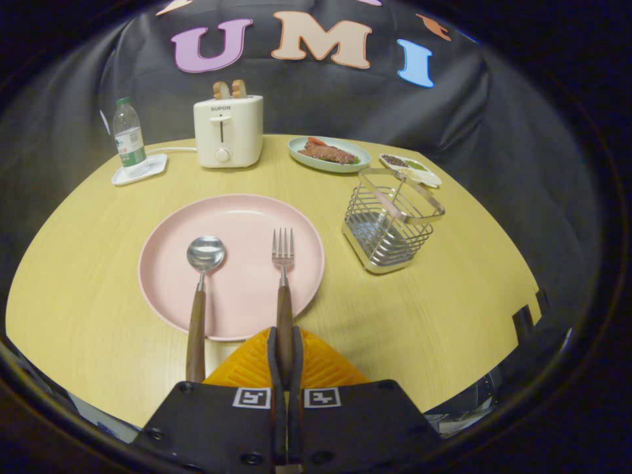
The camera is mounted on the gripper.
- Find the pink plate and give the pixel.
= <243, 217>
- Is there a small dish in this image? True or false?
= true
- Quick one: depth of the white toaster? Report lengths in inches. Just the number.
= 12.6
- Which object, the spoon or point <239, 184>, has more distance to the camera?
= point <239, 184>
